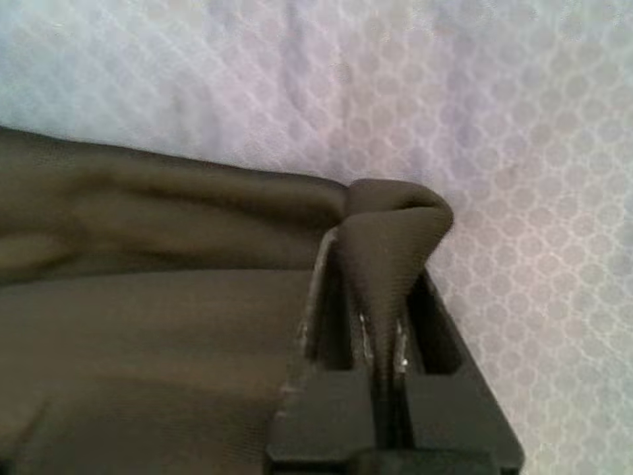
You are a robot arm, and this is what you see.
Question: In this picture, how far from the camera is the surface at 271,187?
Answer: 129 mm.

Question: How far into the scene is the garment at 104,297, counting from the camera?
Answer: 144 mm.

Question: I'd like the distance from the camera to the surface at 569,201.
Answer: 130 mm.

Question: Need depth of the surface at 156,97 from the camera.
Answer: 145 mm.

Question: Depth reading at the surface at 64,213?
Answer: 141 mm.

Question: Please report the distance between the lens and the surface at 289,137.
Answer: 140 mm.

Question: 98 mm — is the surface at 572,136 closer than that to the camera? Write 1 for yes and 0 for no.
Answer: 0

